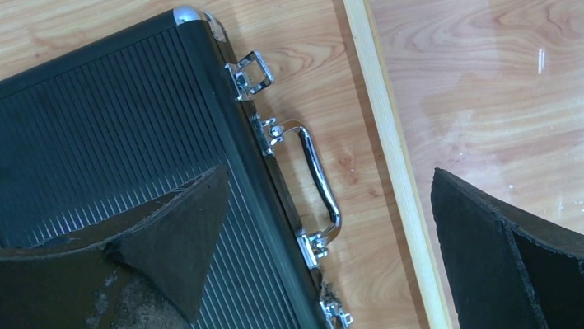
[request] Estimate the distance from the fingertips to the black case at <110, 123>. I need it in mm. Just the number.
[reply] 173
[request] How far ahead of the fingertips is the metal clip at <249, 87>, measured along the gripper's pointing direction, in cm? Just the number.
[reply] 10.7
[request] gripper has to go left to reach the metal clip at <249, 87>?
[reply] Yes.
